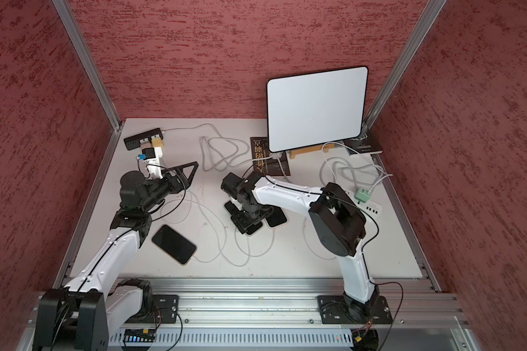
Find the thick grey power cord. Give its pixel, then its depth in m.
(204, 162), 1.094 m
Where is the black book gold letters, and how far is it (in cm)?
(276, 165), 106.9 cm
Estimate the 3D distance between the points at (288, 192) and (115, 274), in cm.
39.4
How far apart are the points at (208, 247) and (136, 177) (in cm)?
38.2
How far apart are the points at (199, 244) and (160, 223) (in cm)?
15.7
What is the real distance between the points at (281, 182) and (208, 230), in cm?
39.2
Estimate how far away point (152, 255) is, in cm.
86.7
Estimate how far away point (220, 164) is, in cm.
107.5
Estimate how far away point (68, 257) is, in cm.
89.5
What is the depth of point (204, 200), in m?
0.98
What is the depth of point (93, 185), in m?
1.07
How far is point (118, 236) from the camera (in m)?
0.56
